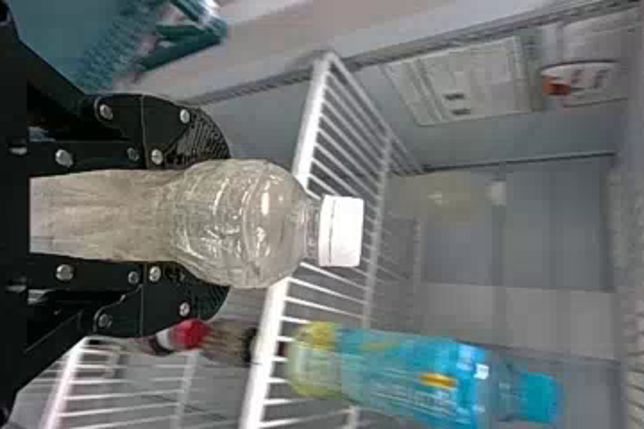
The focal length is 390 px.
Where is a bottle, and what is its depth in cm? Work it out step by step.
Pixel: (226, 218)
Edge pixels: (196, 165), (196, 274)
Size in pixels = 274 - 165 = 109 px
True size: about 4.1 cm
Depth = focal length * true size / size in pixels = 390 * 4.1 / 109 = 14.7 cm
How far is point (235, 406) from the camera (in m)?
0.630
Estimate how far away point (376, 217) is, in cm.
50.0
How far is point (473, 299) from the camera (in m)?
0.580
